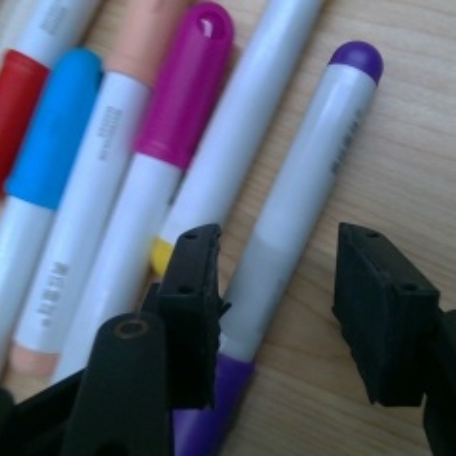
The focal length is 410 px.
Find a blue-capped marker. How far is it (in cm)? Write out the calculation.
Position in the image: (37, 181)
Edge pixels: (0, 219), (46, 235)
Size in the image = √((46 - 0)² + (235 - 219)²) = 49 px
Actual size ≈ 1.4 cm
Depth = focal length · actual size / size in the image = 410 · 1.4 / 49 = 11.7 cm
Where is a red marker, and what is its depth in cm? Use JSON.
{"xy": [59, 19], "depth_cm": 12.1}
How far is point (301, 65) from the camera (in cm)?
12.3
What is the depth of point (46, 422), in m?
0.061
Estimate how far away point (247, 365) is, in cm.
11.0
